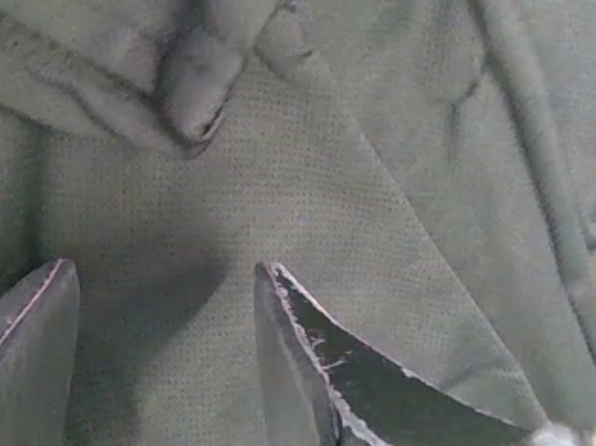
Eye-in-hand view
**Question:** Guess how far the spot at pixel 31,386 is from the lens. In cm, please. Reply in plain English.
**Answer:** Close to 10.2 centimetres.

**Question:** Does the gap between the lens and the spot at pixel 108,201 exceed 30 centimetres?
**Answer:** no

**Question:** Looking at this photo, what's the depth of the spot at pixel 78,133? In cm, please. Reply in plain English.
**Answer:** About 13.3 centimetres.

